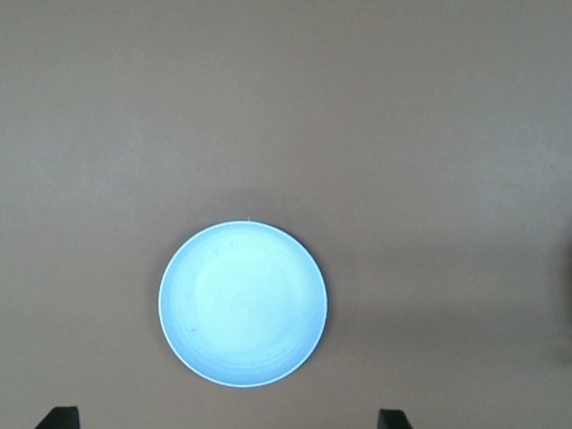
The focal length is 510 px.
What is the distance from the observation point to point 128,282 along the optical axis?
605 millimetres

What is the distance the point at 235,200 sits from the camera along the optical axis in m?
0.607

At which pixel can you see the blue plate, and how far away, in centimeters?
(245, 302), 60.2 centimeters

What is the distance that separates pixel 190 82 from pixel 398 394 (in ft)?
1.496

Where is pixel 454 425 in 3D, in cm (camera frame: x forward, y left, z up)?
(62.0, -21.0, -26.4)

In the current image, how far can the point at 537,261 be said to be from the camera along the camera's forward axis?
0.619 metres

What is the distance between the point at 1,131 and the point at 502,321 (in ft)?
2.135

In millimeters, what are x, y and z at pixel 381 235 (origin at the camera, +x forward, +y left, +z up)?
(613, -114, -27)

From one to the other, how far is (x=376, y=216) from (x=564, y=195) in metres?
0.226

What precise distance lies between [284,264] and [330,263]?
5.8 centimetres

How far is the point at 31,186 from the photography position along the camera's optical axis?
1.967 feet

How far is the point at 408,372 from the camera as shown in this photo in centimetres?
61.8

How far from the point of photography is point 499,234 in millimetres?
617

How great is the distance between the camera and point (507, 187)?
24.27 inches

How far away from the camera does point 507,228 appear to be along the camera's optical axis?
2.026 feet
